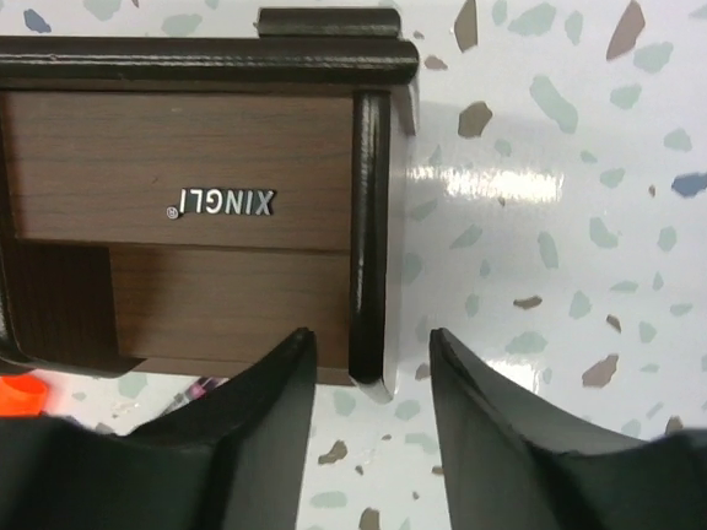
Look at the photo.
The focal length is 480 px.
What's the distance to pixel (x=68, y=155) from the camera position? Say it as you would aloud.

Thirteen centimetres

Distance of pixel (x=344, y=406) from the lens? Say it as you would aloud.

Twenty-seven centimetres

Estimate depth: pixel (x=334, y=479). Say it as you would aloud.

Twenty-seven centimetres

